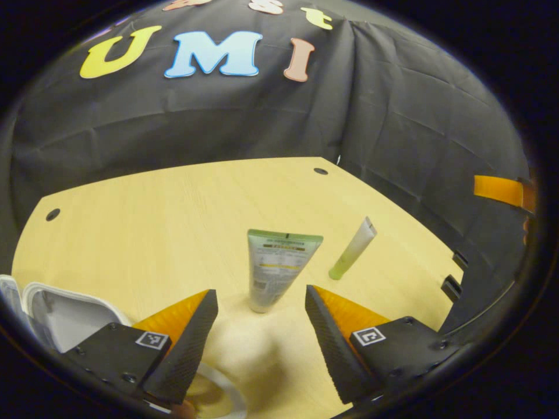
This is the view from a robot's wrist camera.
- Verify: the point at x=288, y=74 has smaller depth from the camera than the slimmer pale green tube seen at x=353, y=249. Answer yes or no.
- No.
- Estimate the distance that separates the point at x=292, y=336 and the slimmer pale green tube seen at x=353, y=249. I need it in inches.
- 7.0 in.
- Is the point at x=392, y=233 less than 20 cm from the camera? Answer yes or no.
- No.
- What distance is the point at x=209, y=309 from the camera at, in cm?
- 11.0 cm.
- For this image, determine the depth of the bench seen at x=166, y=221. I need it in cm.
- 36.1 cm.
